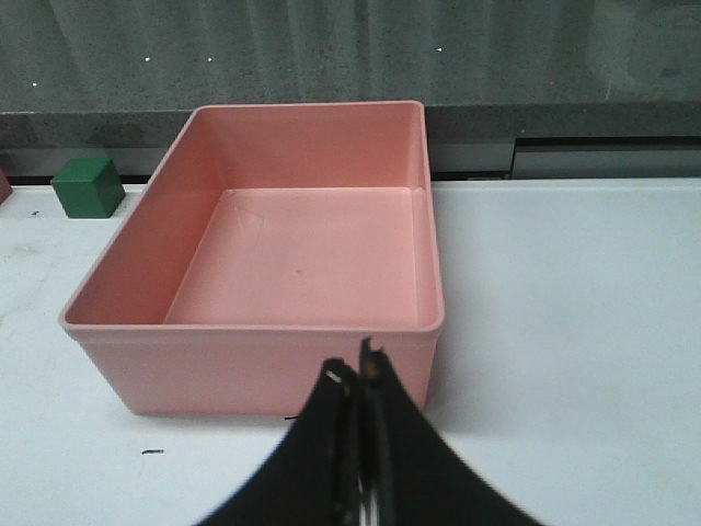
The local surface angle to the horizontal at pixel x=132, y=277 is 86°.
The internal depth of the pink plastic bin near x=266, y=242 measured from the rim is 3.8 inches.
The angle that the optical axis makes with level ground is 41°.
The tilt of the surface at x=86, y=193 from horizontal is 89°.
